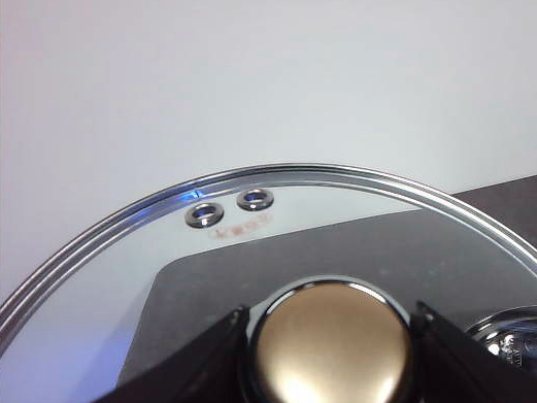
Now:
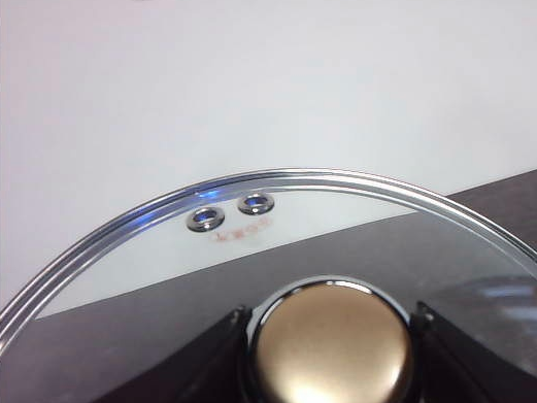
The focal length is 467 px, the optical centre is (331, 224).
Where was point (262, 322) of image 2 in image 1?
moved
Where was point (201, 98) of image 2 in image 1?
[331, 59]
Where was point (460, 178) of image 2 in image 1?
out of view
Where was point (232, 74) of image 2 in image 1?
[360, 35]
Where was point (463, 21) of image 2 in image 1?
out of view
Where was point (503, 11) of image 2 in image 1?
out of view
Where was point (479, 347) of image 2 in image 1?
on the gripper
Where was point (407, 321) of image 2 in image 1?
on the gripper
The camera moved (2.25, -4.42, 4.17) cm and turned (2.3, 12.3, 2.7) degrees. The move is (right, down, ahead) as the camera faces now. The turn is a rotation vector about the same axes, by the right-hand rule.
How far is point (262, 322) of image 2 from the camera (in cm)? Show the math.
Same point in image 1: it moved, so can't triangulate
Depth by eye ≈ 10.6 cm
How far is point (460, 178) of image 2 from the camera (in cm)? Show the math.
Same point in image 1: out of view, so can't triangulate
Depth by eye ≈ 101.9 cm
